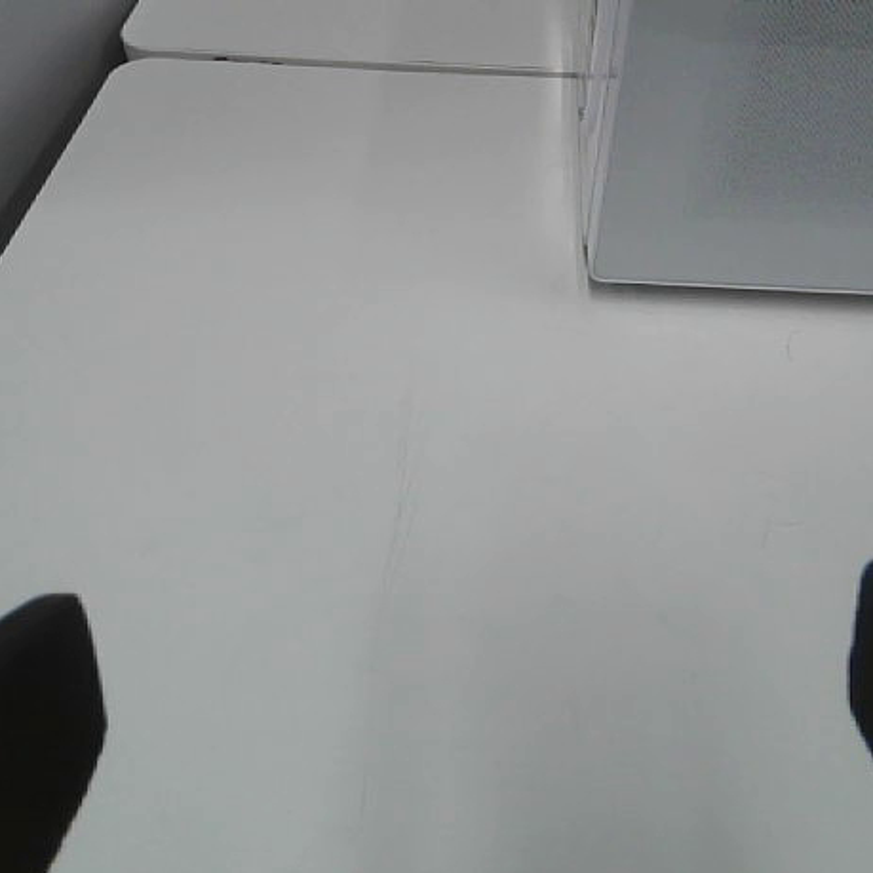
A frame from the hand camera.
how far up or down should you move the gripper, in its own frame, to line up on the microwave @ (847,155) in centimetres? No need to be exact.

Go 3 cm up.

Please tell me the depth of the microwave @ (847,155) as seen from the camera. Use centimetres. No need to be exact.

Roughly 46 cm from the viewpoint.

Camera view: the microwave @ (847,155) left or right of the gripper?

From what I can see, right.

